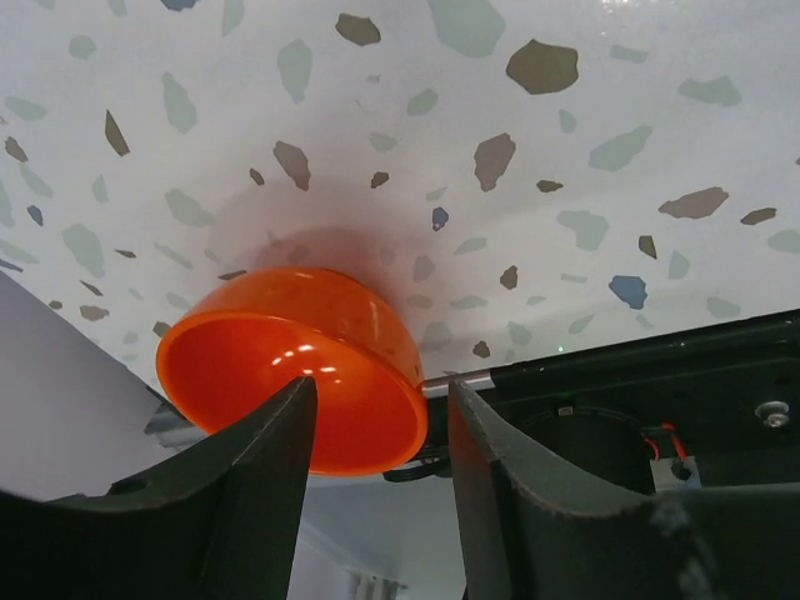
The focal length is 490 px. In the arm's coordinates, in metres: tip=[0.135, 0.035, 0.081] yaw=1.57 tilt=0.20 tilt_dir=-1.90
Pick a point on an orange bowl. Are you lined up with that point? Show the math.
Orange bowl: pixel (294, 364)
Where the gripper would land: (421, 238)
Offset right in the image: about -0.058 m
Offset up in the image: about -0.071 m
Image right, in the arm's axes = (cos(yaw), sin(yaw)) = (cos(1.57), sin(1.57)) = (0.001, 1.000)
Image up, in the arm's axes = (-sin(yaw), cos(yaw)) = (-1.000, 0.001)
Move = offset right * image right + offset up * image up = -0.058 * (0.001, 1.000) + (-0.071) * (-1.000, 0.001) = (0.071, -0.058) m
Target = tip + move = (0.135, 0.035) + (0.071, -0.058) = (0.206, -0.023) m
Length of the move = sqrt(0.071^2 + (-0.058)^2) = 0.092 m
Lined up (within 0.02 m)? 0.092 >= 0.02, so no
